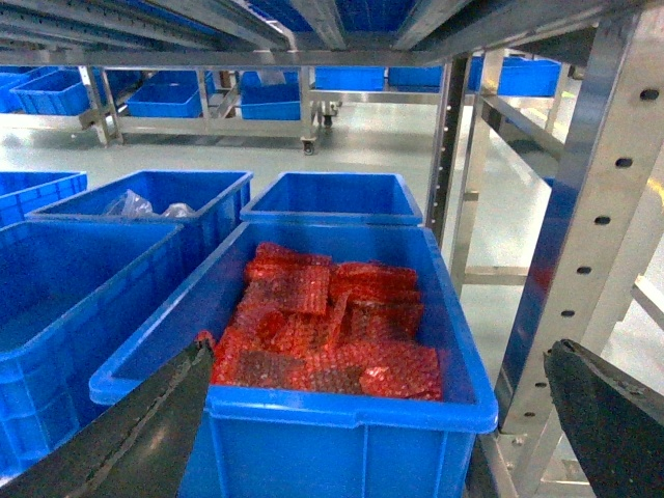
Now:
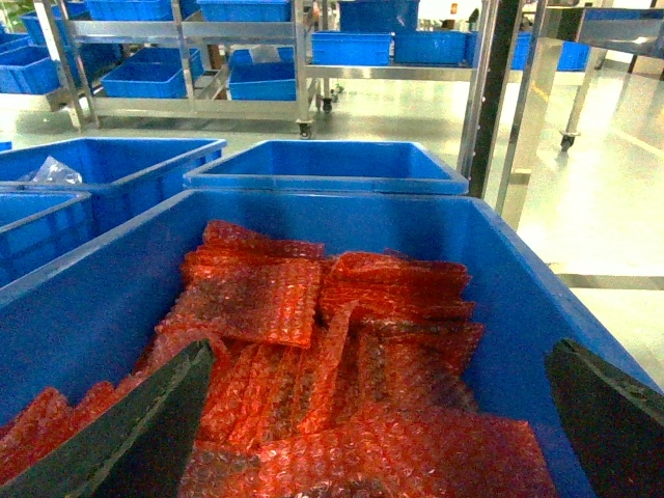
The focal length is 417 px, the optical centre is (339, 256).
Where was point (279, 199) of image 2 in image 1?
[303, 228]
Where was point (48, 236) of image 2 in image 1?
[165, 253]
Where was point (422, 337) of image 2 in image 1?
[389, 312]
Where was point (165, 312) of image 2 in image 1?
[240, 297]
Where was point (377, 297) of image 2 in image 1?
[363, 288]
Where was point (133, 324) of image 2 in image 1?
[226, 303]
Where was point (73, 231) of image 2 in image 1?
[176, 249]
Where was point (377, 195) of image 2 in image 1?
[365, 225]
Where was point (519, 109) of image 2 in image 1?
[468, 158]
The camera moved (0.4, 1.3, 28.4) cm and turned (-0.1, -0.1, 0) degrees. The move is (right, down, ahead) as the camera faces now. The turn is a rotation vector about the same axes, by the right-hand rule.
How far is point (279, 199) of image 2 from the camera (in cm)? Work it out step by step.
In image 1: (303, 228)
Lens distortion: small
Corrected for the turn = (303, 228) rotated by (0.1, 0.1, 0) degrees = (304, 227)
Disparity in y = 227 - 199 = 28 px
Pixels from centre = 227 - 256 = -29 px
Depth = (focal length × move down - pixels from centre × move ahead) / disparity = (417 × 1.3 - (-29) × 28.4) / 28 = (542.1 - (-823.6)) / 28 = 1365.7 / 28 = 48.8 cm
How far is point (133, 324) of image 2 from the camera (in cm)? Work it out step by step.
In image 1: (226, 303)
Lens distortion: small
Corrected for the turn = (226, 303) rotated by (0.1, 0.1, 0) degrees = (227, 302)
Disparity in x = 227 - 133 = 94 px
Pixels from centre = 227 - 339 = -112 px
Depth = (focal length × move right - pixels from centre × move ahead) / disparity = (417 × 0.4 - (-112) × 28.4) / 94 = (166.8 - (-3180.8)) / 94 = 3347.6 / 94 = 35.6 cm
